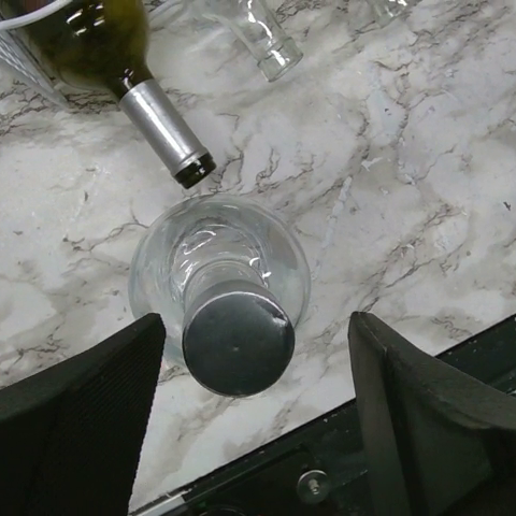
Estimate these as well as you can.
**Question:** How far away does the bottle located at x=249, y=282 sit from the point where this was shot?
**Answer:** 14.1cm

